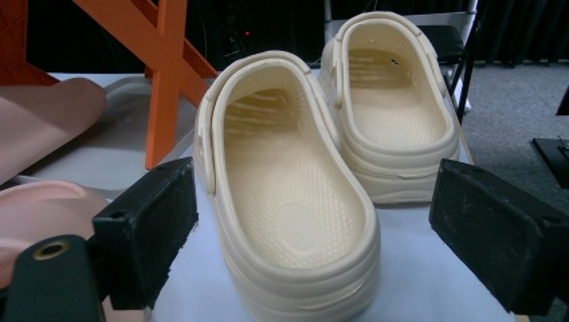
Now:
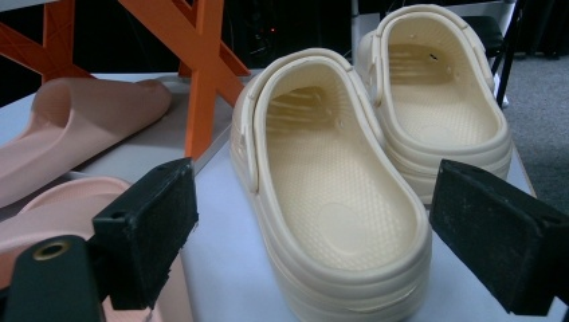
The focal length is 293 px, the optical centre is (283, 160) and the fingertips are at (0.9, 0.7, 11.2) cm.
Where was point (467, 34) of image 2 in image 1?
[421, 40]
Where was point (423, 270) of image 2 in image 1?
[370, 266]
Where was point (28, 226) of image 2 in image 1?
out of view
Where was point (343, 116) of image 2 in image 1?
[304, 118]
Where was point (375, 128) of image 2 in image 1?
[331, 129]
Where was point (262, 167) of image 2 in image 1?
[218, 168]
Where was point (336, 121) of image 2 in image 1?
[298, 123]
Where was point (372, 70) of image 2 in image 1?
[333, 73]
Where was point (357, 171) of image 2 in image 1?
[315, 171]
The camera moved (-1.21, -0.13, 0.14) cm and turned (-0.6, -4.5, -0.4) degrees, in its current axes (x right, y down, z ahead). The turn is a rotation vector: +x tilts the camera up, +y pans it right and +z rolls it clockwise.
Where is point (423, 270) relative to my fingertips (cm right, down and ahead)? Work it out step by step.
In image 1: (370, 266)
Lens distortion: small
Corrected for the turn = (370, 266) rotated by (0.6, 4.5, 0.4) degrees = (395, 266)
Disparity in x = 395 - 423 = -28 px
Pixels from centre = 395 - 283 = 112 px
Depth = (focal length × move right - pixels from centre × move ahead) / disparity = (293 × (-1.21) - 112 × 0.14) / (-28) = (-354.53 - 15.68) / (-28) = -370.21 / (-28) = 13.2 cm
Right of the camera = (x - centre x) × depth / focal length = (423 - 283) × 13.2 / 293 = 6.3 cm
Down from the camera = (y - centre y) × depth / focal length = (270 - 160) × 13.2 / 293 = 5.0 cm
Offset = (right, down, depth) - fingertips = (6.3, 5.0, 13.2) - (0.9, 0.7, 11.2) = (5.4, 4.3, 2.0) cm
Is that point where the fingertips would close? no
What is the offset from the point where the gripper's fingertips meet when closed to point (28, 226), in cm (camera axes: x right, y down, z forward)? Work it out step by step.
In image 1: out of view, so can't triangulate
Depth by eye ≈ 14.4 cm
Right of the camera ≈ -12.7 cm
Down from the camera ≈ 3.3 cm
Offset = (right, down, depth) - fingertips = (-12.7, 3.3, 14.4) - (0.9, 0.7, 11.2) = (-13.6, 2.6, 3.2) cm
Is that point where the fingertips would close? no
